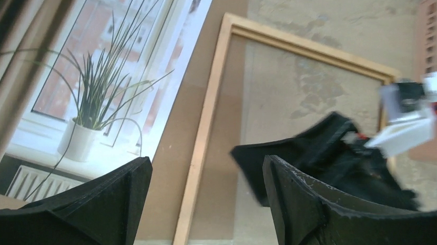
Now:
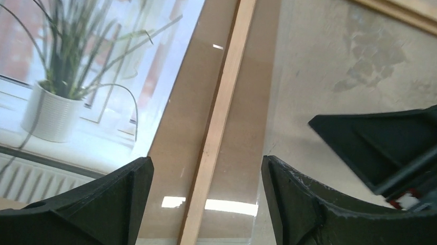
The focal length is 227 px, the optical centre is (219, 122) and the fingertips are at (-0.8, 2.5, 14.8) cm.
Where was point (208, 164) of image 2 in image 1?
[194, 175]
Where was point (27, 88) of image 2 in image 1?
[64, 123]
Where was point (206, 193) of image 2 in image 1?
[194, 200]
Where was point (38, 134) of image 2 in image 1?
[68, 155]
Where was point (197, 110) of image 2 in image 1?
[185, 136]
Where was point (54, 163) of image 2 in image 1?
[79, 178]
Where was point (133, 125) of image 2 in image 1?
[138, 148]
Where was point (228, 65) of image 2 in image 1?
[207, 101]
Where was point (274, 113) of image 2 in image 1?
[245, 136]
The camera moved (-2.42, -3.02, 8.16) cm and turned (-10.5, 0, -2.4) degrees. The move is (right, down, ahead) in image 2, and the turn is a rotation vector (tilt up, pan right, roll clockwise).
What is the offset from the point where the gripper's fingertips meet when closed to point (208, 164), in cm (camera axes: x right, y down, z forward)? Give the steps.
In image 1: (194, 175)
Lens distortion: small
Corrected for the turn = (194, 175) rotated by (10.5, 0, 2.4) degrees = (193, 131)
Shift in y = 131 - 164 = -33 px
Pixels from centre = 131 - 122 = 9 px
Depth = (focal length * move down - pixels from centre * move ahead) / shift = (227 * (-3.02) - 9 * 8.16) / (-33) = (-685.54 - 73.44) / (-33) = -758.98 / (-33) = 23.0 cm
Right of the camera = (x - centre x) * depth / focal length = (208 - 219) * 23.0 / 227 = -1.1 cm
Down from the camera = (y - centre y) * depth / focal length = (164 - 122) * 23.0 / 227 = 4.3 cm
From the fingertips = (right, down, depth) - fingertips = (-1.1, 4.3, 23.0) - (-0.8, 2.5, 14.8) = (-0.3, 1.8, 8.2) cm
Would the fingertips close on that exact spot? no
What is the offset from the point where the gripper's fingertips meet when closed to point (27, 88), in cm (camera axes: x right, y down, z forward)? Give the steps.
In image 1: (64, 123)
Lens distortion: small
Corrected for the turn = (64, 123) rotated by (10.5, 0, 2.4) degrees = (62, 74)
Shift in x = 62 - 27 = 35 px
Pixels from centre = 62 - 219 = -157 px
Depth = (focal length * move right - pixels from centre * move ahead) / shift = (227 * (-2.42) - (-157) * 8.16) / 35 = (-549.34 - (-1281.12)) / 35 = 731.78 / 35 = 20.9 cm
Right of the camera ~ -18.0 cm
Down from the camera ~ -3.2 cm
From the fingertips = (right, down, depth) - fingertips = (-18.0, -3.2, 20.9) - (-0.8, 2.5, 14.8) = (-17.2, -5.7, 6.1) cm
Would the fingertips close on that exact spot? no
